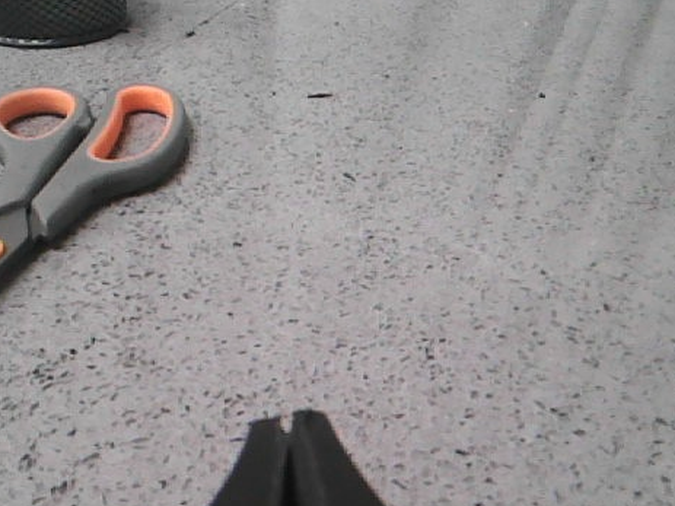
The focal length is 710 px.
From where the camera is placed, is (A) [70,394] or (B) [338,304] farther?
(B) [338,304]

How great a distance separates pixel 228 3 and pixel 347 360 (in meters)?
0.293

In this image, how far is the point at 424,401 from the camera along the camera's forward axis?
181mm

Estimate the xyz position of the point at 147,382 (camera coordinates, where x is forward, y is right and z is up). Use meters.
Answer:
(0.178, -0.048, -0.033)

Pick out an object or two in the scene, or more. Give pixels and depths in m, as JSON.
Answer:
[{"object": "scissors", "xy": [28, 219], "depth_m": 0.220}]

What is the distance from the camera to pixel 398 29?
0.399 m

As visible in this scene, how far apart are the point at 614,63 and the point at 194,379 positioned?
0.972ft

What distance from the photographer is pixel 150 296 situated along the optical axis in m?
0.204

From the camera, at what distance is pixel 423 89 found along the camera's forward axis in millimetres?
337

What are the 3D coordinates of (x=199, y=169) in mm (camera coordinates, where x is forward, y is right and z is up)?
(264, -52, 31)

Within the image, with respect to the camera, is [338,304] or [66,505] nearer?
[66,505]

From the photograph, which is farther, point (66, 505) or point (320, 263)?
point (320, 263)

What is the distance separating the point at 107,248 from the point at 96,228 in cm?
1.2

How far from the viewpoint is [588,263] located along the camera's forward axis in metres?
0.234

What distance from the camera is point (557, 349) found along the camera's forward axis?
0.201m

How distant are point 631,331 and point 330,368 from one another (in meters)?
0.089

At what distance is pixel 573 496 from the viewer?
162mm

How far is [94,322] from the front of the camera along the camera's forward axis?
194mm
